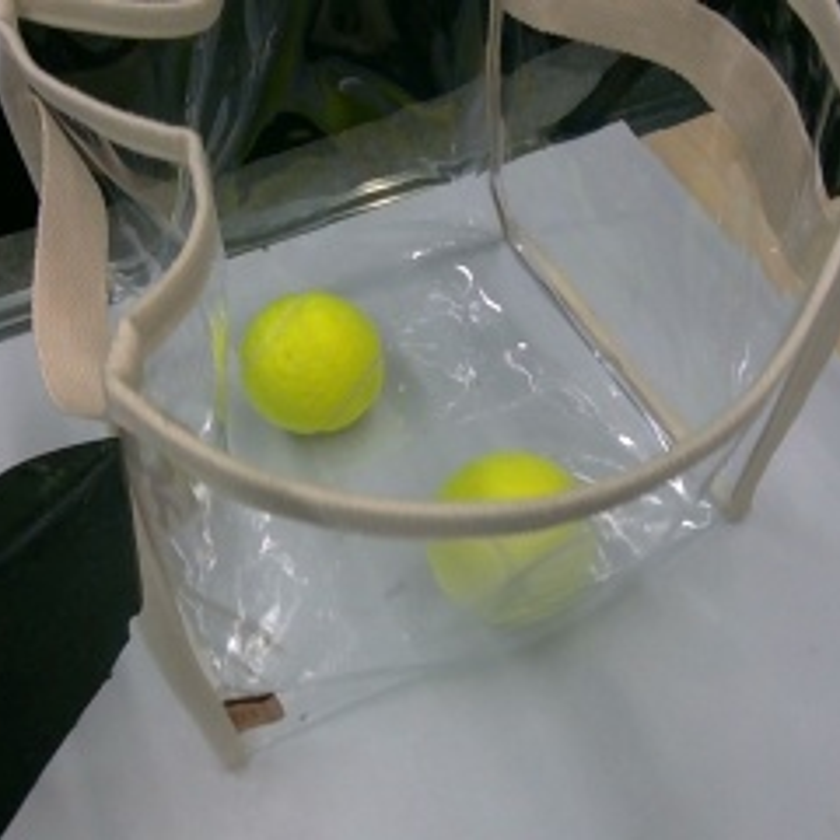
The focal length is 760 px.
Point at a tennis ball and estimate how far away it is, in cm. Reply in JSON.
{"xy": [309, 348], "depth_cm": 33.1}
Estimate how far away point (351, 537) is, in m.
0.349
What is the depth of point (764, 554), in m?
0.337
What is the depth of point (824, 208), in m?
0.216
